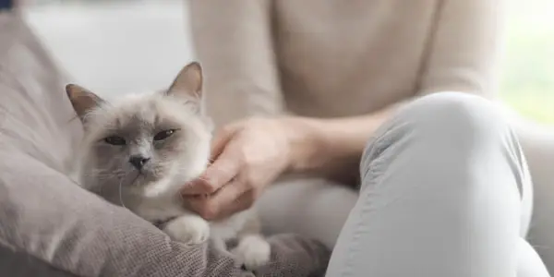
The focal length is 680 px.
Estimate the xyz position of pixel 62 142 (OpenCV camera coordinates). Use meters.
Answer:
(-0.33, 0.01, 1.06)

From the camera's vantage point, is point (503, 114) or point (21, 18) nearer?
point (503, 114)

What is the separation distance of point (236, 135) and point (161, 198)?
15cm

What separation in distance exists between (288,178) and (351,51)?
24 cm

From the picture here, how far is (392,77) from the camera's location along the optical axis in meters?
1.13

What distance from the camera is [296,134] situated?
0.99 metres

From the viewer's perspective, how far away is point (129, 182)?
2.51ft

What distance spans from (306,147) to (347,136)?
63mm

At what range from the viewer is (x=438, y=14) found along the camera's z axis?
1123mm

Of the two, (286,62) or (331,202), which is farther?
(286,62)

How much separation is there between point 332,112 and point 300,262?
1.44 feet

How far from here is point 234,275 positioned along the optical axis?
2.35 ft

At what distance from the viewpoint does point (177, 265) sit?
685 mm

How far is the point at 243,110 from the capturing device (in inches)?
42.6

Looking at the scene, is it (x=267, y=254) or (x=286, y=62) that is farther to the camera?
(x=286, y=62)

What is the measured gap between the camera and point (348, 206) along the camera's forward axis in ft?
3.14

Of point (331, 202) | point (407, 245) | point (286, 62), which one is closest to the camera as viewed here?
point (407, 245)

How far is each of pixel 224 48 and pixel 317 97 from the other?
0.61ft

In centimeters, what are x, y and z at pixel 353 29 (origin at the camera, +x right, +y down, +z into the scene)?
(13, -18, 114)

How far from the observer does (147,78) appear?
1.58 m

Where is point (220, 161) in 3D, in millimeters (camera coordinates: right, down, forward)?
(-70, 28, 844)

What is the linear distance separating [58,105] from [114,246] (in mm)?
549

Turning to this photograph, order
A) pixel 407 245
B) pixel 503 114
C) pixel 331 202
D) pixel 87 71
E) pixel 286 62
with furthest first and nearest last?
pixel 87 71
pixel 286 62
pixel 331 202
pixel 503 114
pixel 407 245
